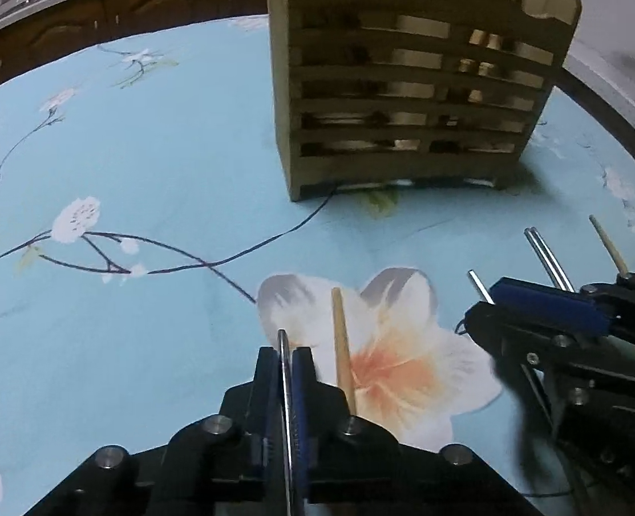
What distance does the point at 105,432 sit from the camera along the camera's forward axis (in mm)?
98

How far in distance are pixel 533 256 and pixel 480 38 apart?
4.57 inches

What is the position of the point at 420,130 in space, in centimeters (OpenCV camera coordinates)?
(5.0, -6.1, 15.6)

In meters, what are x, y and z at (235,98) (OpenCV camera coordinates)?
(-0.058, -0.118, 0.234)

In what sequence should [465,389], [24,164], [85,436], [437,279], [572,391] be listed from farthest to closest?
[24,164] > [437,279] > [465,389] > [85,436] > [572,391]

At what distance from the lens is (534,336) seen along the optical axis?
10.6cm

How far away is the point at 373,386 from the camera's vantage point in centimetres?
12.2

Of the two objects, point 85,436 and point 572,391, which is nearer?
point 572,391

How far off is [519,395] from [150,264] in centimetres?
17.1

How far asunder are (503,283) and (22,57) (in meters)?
1.287

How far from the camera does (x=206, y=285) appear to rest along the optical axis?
0.462 feet

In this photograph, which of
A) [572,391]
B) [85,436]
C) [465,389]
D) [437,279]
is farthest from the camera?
[437,279]

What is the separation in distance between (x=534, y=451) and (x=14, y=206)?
11.98 inches

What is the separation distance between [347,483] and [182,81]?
11.61 inches

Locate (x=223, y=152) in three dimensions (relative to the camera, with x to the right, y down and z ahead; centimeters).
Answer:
(-5.4, -6.2, 19.4)

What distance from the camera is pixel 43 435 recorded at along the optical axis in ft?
0.299

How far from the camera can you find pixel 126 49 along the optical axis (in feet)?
0.989

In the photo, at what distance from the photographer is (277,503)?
9.4 centimetres

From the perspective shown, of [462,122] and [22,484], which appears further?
[462,122]

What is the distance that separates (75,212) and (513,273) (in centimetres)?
23.4

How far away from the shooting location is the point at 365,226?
169 mm

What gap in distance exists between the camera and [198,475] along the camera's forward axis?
59mm

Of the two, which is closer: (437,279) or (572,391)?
(572,391)
